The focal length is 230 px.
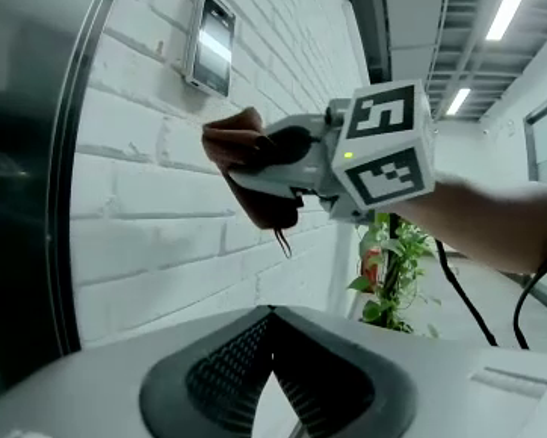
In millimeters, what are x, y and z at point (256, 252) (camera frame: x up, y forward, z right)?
(-72, 478, -36)

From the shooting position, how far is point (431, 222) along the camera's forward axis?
0.701ft

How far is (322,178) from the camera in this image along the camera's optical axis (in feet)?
0.620

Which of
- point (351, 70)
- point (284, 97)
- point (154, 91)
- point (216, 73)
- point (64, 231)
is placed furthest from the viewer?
point (351, 70)

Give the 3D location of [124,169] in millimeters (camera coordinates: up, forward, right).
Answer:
(50, 212, -157)

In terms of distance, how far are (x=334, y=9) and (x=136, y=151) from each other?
5.194 feet

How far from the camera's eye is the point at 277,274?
0.583 m

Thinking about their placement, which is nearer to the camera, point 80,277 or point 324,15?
point 80,277

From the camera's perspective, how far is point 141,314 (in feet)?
0.801

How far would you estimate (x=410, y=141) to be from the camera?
0.126 metres

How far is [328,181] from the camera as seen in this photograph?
0.616 feet

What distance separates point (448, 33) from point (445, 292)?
146.79 inches

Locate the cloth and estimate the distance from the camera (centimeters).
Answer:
[248, 159], 21.6 centimeters

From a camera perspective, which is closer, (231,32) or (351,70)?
(231,32)

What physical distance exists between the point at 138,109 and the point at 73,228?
14.2 centimetres

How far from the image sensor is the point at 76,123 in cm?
15.0

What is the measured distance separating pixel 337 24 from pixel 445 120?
5549mm

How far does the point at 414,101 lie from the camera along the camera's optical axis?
0.135 meters
